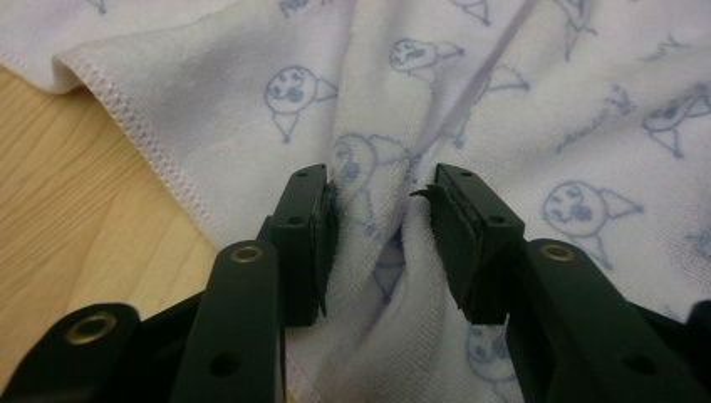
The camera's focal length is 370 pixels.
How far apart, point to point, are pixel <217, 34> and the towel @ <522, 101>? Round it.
In the real scene, pixel <217, 34> and the towel @ <522, 101> are separated by 0.10m, point to point.
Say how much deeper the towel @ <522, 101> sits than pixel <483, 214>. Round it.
The range offset of the towel @ <522, 101> beyond pixel <483, 214> is 0.04m.
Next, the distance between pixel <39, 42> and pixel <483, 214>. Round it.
Pixel <39, 42> and pixel <483, 214> sit about 0.17m from each other.
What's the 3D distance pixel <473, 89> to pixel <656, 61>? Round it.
The estimated distance from pixel <656, 61> to pixel <473, 89> is 0.07m.
